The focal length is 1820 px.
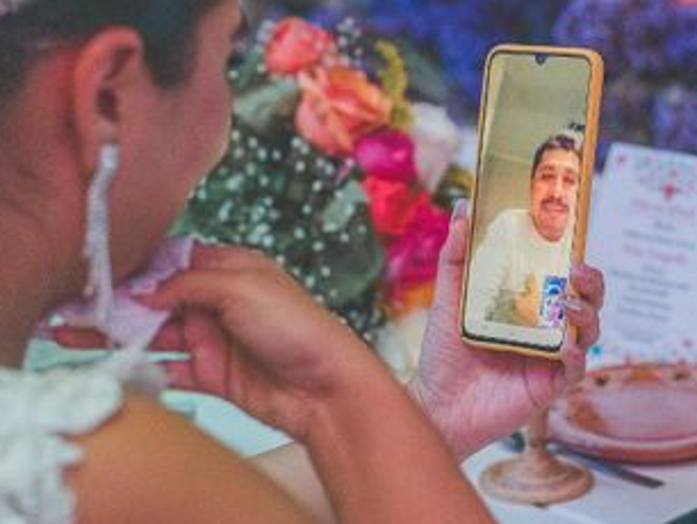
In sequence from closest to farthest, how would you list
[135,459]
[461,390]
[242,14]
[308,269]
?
[135,459], [242,14], [461,390], [308,269]

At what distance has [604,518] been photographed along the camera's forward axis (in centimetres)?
163

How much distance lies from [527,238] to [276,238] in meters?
0.52

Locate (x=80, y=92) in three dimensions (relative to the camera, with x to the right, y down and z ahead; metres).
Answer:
(-0.15, -0.10, 1.04)

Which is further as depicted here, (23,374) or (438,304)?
(438,304)

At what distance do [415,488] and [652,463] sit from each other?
0.55 metres

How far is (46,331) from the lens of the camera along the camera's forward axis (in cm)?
134

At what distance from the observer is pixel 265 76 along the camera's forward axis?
2.01 meters

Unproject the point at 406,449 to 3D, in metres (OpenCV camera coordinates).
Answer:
(0.04, 0.13, 1.25)

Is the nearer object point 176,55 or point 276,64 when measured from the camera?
point 176,55

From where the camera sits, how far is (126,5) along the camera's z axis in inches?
40.9

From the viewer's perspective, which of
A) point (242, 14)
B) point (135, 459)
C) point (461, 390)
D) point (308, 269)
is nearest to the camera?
point (135, 459)

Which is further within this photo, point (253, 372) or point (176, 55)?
point (253, 372)

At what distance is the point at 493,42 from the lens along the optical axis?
109 inches

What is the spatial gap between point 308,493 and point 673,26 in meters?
1.24

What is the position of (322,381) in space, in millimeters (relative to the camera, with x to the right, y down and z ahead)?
(-18, 85, 1312)

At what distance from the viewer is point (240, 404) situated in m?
1.39

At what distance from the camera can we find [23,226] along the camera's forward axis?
1.09 m

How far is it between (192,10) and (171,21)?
0.02 m

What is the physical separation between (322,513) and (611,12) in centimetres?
124

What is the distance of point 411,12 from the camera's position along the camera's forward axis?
281cm

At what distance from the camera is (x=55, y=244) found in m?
1.12

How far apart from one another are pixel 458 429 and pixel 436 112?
2.12 feet
